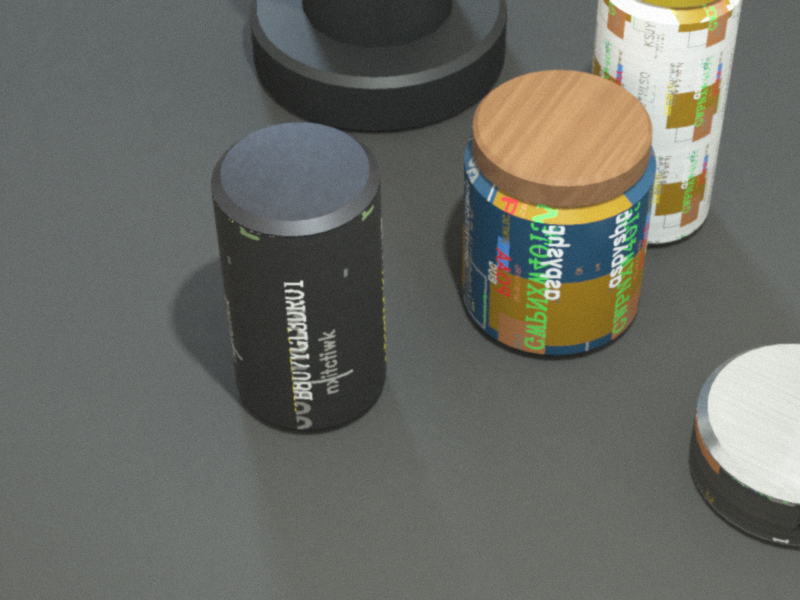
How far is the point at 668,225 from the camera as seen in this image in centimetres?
77.6

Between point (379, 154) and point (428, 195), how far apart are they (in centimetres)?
4.0

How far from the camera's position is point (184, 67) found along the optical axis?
892 millimetres

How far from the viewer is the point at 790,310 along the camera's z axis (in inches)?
29.91

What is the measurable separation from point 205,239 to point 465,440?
175 mm

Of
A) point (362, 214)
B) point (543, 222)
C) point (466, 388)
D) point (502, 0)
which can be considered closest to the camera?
point (362, 214)

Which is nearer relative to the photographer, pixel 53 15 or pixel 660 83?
pixel 660 83

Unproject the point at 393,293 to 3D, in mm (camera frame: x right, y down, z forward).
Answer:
(-3, -3, 771)

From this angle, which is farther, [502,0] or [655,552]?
[502,0]

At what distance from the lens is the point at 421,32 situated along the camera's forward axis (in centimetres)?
84.7

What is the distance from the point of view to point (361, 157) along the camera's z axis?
652 millimetres

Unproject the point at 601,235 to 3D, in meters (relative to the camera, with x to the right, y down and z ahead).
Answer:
(0.083, -0.027, 0.687)

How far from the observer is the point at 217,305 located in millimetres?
768

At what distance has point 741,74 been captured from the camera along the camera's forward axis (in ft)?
2.890

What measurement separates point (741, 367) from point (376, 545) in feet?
0.549

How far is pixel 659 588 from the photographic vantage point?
655 millimetres

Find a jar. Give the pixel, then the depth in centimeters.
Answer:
(557, 211), 67.9 centimeters

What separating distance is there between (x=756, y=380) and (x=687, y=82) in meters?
0.132
